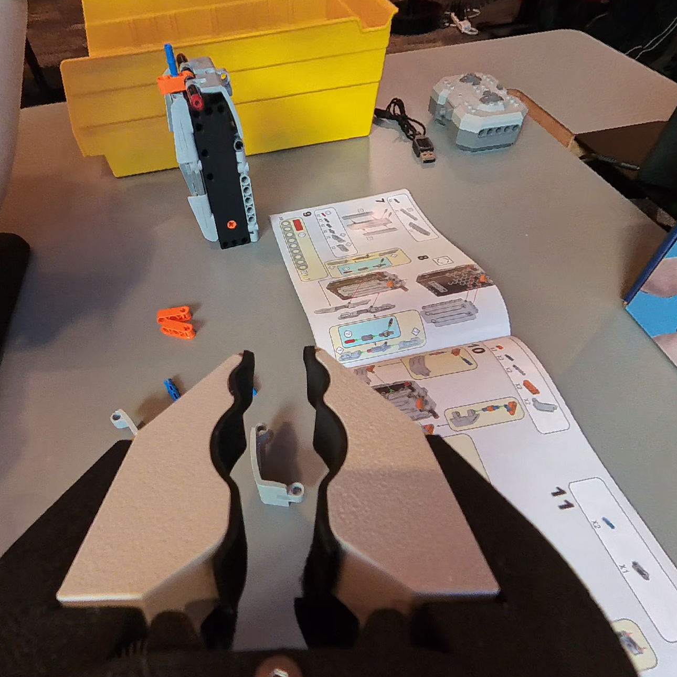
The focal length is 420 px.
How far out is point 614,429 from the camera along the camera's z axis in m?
0.248

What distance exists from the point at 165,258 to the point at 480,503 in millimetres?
325

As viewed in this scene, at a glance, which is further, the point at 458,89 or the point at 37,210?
the point at 458,89

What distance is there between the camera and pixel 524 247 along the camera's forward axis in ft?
1.170

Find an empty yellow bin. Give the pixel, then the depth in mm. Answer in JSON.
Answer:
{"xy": [245, 65], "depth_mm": 388}

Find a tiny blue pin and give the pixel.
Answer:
(170, 386)

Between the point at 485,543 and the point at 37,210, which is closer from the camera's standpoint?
the point at 485,543

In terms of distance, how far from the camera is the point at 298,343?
0.283 metres

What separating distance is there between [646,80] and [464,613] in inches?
26.43

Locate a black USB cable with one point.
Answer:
[409, 129]

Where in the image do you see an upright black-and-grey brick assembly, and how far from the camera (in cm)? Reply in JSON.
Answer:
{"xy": [215, 159], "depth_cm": 30.0}

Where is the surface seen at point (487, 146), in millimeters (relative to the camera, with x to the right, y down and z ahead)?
(135, -175, 448)

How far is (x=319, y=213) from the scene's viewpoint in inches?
15.08

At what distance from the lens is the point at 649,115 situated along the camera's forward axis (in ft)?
1.652

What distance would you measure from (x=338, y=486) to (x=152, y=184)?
0.424 metres

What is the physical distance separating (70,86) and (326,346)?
314mm

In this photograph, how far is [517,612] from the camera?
0.061 m

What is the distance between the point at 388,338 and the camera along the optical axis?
0.274 metres

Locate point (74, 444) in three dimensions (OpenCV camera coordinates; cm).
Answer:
(-15.6, 6.3, 22.4)

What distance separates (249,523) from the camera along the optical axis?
0.200 meters

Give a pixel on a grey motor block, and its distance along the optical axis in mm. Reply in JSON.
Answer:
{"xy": [474, 107], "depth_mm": 440}
